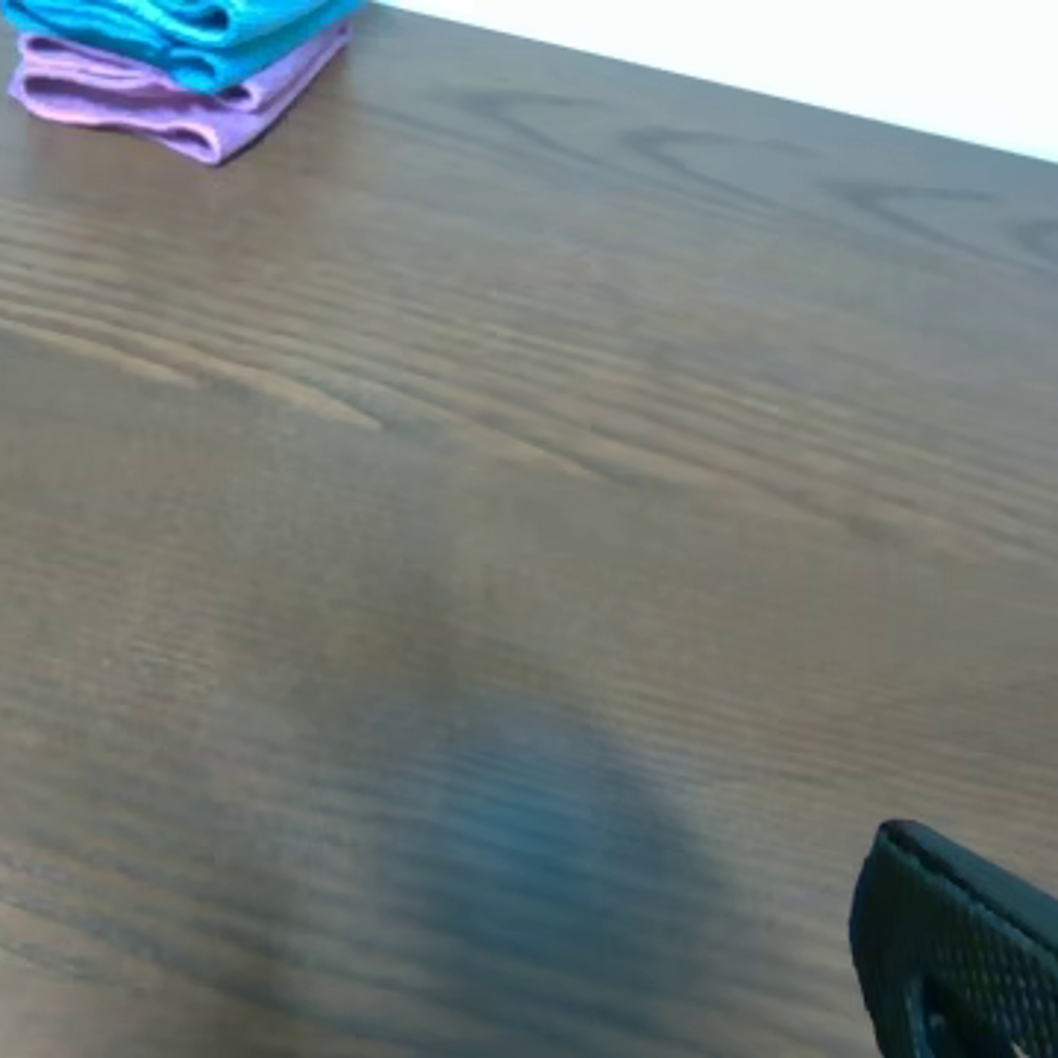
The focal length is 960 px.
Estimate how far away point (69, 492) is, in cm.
28.2
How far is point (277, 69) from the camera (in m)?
0.425
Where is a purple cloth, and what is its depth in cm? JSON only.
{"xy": [80, 86], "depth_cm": 40.7}
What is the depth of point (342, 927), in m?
0.213
